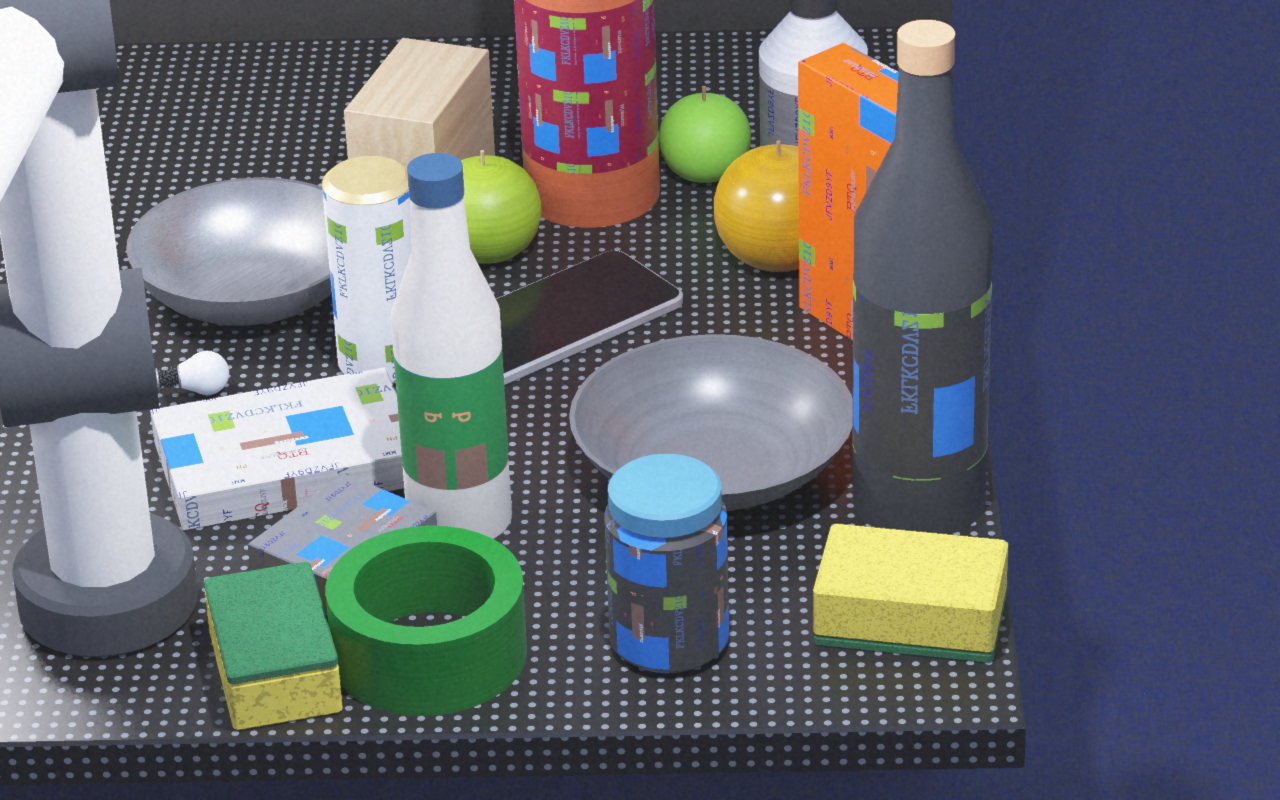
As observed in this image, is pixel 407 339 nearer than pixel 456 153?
Yes

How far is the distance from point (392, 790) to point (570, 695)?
1.014 meters

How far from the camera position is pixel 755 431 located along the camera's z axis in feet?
7.092

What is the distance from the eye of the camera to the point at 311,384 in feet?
7.157

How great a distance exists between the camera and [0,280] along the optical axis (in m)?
2.333

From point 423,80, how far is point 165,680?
1.741ft

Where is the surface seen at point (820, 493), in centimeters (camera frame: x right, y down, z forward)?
(10.3, 5.4, 211.5)

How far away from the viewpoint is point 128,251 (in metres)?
2.280

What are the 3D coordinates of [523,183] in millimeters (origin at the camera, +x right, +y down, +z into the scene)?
(-73, -135, 2306)

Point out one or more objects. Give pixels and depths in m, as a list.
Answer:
- bowl (717, 412): 2.175 m

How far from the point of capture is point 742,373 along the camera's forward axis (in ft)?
7.154

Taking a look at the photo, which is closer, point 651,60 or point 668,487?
point 668,487

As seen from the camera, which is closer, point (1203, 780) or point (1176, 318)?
point (1203, 780)

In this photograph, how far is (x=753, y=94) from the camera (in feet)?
8.212

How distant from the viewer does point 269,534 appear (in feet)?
6.727

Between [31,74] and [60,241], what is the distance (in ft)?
0.431

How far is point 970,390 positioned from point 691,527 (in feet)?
0.656

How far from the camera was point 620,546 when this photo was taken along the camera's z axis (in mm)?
1940
